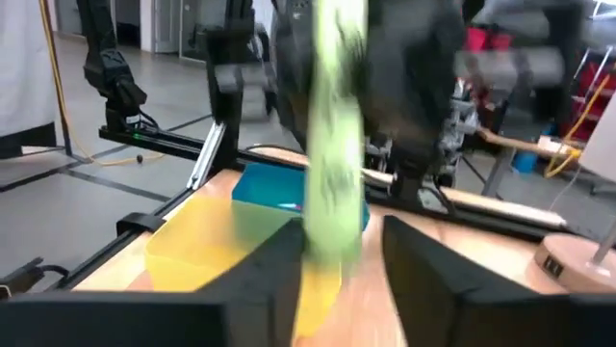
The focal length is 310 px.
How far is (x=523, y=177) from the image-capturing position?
11.854 feet

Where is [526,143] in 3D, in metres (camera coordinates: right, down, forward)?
(1.375, -0.197, 1.951)

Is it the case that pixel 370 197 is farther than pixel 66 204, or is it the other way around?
pixel 66 204

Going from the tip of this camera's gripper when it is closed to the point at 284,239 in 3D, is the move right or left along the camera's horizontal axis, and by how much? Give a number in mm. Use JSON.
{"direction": "left", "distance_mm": 17}

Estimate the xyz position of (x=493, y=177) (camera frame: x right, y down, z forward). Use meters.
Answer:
(1.413, 0.026, 2.378)

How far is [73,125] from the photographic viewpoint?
274.1cm

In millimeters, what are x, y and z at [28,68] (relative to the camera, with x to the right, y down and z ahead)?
(-1724, -646, 1891)

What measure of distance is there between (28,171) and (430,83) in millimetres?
2617

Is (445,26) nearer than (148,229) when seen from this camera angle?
Yes

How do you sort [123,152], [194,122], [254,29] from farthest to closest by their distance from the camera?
[194,122]
[123,152]
[254,29]

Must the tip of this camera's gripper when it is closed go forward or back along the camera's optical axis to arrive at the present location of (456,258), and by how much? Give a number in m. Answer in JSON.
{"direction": "back", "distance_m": 0.037}

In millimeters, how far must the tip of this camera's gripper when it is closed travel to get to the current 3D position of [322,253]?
14

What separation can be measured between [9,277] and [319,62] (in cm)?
30.8

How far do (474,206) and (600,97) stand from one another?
3892 mm

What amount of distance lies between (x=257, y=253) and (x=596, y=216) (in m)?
3.87

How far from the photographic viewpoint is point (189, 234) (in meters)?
0.36

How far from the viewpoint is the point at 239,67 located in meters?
0.18

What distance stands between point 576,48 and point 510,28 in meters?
0.03

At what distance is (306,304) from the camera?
279 millimetres

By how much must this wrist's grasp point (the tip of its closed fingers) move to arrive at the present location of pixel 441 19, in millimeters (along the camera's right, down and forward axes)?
(44, -83, 19)

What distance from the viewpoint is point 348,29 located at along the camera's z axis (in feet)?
0.33

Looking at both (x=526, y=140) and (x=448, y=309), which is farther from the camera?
(x=526, y=140)

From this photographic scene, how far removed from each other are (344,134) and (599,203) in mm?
4348

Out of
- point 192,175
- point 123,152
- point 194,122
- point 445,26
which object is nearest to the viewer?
point 445,26

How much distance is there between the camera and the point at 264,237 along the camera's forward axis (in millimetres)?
393

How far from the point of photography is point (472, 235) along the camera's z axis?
54.6 centimetres

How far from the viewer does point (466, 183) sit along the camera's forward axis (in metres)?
2.92
